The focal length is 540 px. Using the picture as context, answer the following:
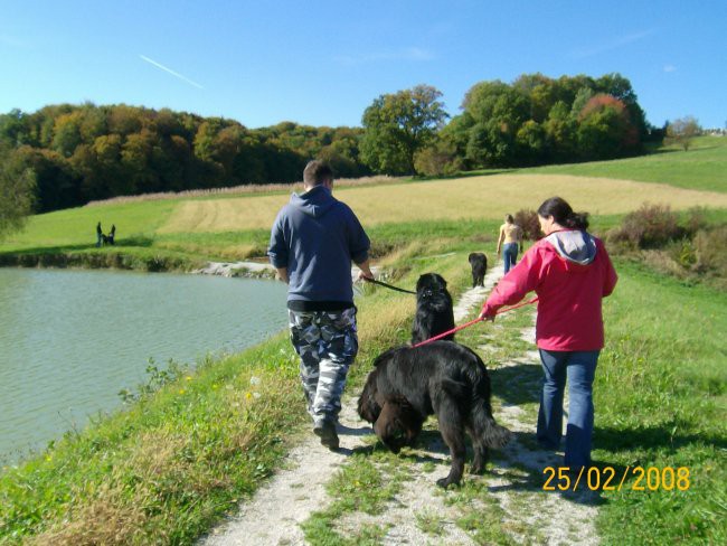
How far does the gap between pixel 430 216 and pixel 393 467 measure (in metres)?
30.7

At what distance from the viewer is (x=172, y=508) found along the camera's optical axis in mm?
3123

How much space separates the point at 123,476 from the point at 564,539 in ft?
8.69

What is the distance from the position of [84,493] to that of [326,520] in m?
1.46

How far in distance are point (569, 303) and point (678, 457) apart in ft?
4.65

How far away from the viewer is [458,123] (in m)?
77.1

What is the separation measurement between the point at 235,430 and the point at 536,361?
12.9 feet

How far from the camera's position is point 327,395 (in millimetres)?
4070

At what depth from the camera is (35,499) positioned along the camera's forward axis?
331 centimetres

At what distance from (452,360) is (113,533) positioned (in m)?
2.25

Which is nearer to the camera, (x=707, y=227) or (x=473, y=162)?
(x=707, y=227)

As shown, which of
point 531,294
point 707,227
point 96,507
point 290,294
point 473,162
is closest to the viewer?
point 96,507

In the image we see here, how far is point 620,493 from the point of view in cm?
341

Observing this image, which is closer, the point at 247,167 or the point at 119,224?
the point at 119,224

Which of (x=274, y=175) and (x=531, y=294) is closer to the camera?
(x=531, y=294)

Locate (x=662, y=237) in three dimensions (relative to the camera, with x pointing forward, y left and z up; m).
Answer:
(23.23, -12.87, 1.52)

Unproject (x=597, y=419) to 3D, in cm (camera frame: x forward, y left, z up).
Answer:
(469, -204, -127)

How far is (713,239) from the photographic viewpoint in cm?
2231

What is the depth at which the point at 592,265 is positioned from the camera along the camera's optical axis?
3637mm

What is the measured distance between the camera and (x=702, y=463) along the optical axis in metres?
3.74

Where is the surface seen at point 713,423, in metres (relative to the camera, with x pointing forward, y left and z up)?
(4.50, -2.91, -1.25)

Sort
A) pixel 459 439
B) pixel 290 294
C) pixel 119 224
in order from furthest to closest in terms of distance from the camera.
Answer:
pixel 119 224 → pixel 290 294 → pixel 459 439

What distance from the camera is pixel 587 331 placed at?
3637 millimetres
